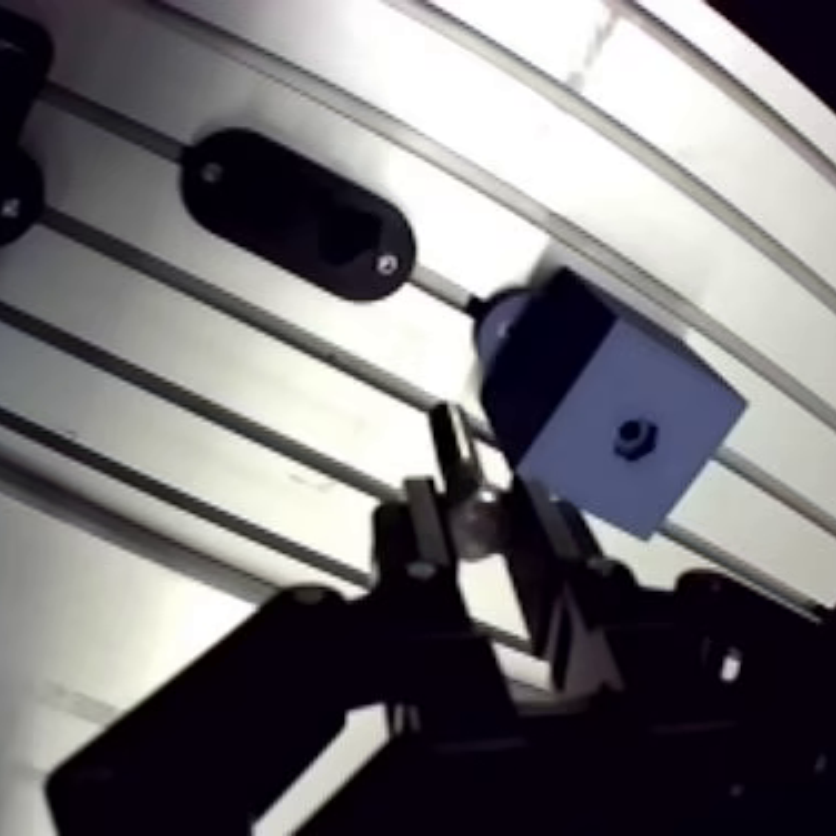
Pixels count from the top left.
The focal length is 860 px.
A grasp on the black oval block at (x=296, y=212) requires a jaw opening of about 0.045 m.
In the real world, the longest dimension of the black oval block at (x=296, y=212) is about 0.105 m.
Of the blue cube at (x=619, y=414) and the slotted worktop at (x=163, y=423), the camera is farther from the slotted worktop.
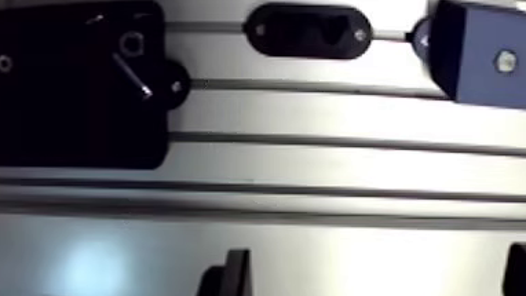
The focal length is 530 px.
In the real world, the longest dimension of the small black holder at (x=307, y=32) is about 0.106 m.
Of the bolt at (x=134, y=76) and the blue block at (x=493, y=55), the camera is farther from the bolt.
